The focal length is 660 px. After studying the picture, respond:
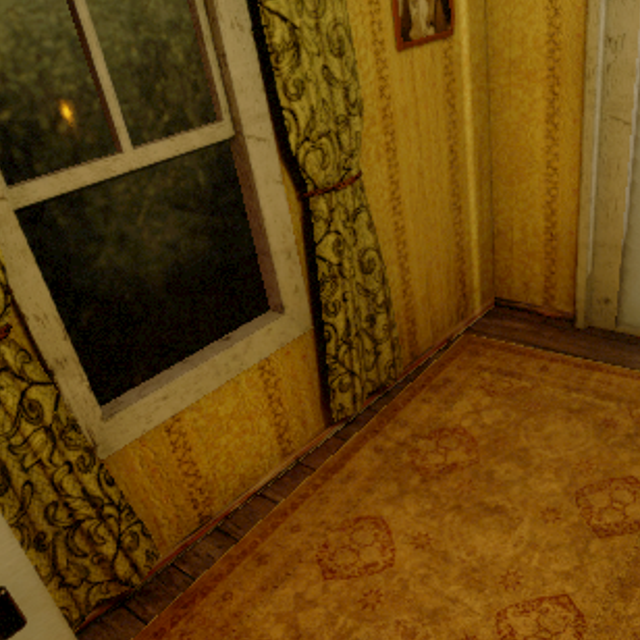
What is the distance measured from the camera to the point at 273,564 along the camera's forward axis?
2485 mm

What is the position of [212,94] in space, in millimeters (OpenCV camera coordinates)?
(-350, -761, 2479)

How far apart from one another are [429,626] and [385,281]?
1540mm

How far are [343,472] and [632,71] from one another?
222 centimetres

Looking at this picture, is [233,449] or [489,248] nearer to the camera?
[233,449]

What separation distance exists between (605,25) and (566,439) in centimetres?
185

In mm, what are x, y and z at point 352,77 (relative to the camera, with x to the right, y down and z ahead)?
(142, -896, 2649)

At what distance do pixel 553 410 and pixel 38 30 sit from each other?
7.98ft

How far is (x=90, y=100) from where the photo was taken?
7.21 feet

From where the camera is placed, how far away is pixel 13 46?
2.02 metres

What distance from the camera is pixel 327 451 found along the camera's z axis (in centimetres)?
307

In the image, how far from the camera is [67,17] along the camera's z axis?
2.11 metres

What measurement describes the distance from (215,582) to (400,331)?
1.56m

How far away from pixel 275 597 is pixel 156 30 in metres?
1.94

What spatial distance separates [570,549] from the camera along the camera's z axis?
2259 mm

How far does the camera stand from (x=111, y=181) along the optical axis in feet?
7.50

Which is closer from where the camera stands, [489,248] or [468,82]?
[468,82]

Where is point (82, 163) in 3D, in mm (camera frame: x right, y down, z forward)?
(-708, -459, 2204)

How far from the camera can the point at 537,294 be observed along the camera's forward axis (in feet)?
12.6

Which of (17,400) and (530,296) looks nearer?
(17,400)

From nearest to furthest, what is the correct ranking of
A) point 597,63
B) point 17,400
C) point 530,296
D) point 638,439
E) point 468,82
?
1. point 17,400
2. point 638,439
3. point 597,63
4. point 468,82
5. point 530,296

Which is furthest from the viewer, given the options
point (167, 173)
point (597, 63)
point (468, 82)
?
point (468, 82)

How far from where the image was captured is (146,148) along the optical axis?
2308mm
